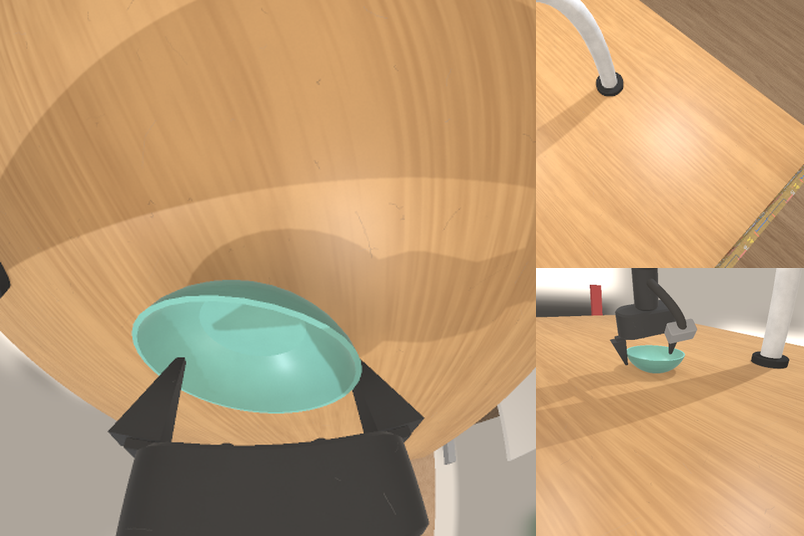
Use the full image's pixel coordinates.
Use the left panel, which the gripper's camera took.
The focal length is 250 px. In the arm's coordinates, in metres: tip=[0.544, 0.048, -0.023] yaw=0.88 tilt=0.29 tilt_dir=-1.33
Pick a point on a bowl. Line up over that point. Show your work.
Bowl: at (249, 346)
Going straight down, the gripper lands at: (268, 337)
Offset right in the picture ≈ -0.013 m
Offset up in the picture ≈ -0.014 m
Picture right, in the arm's axes = (cos(yaw), sin(yaw)) = (cos(0.88), sin(0.88)) = (0.637, 0.771)
Picture up, in the arm's axes = (-sin(yaw), cos(yaw)) = (-0.771, 0.637)
Move = offset right × picture right + offset up × picture up = -0.013 × (0.637, 0.771) + (-0.014) × (-0.771, 0.637) = (0.003, -0.019) m
Target = tip + move = (0.544, 0.048) + (0.003, -0.019) = (0.547, 0.029) m
Distance to move = √(0.003² + (-0.019)²) = 0.019 m
Lined up before the move (within 0.02 m)? 0.019 < 0.02, so yes
